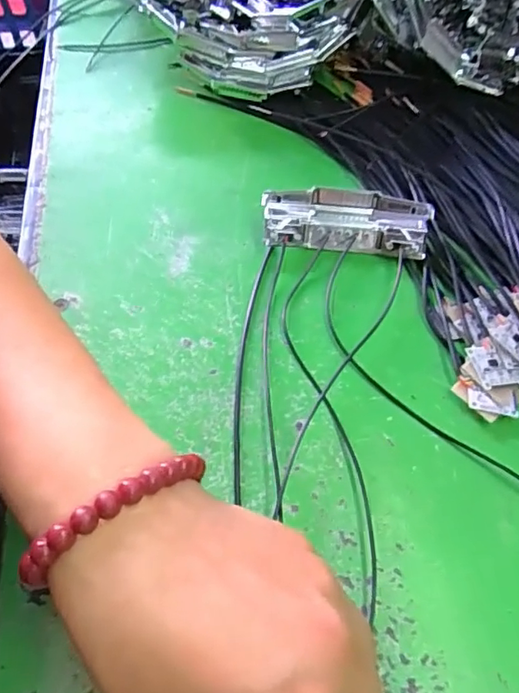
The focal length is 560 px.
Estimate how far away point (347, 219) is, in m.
0.330
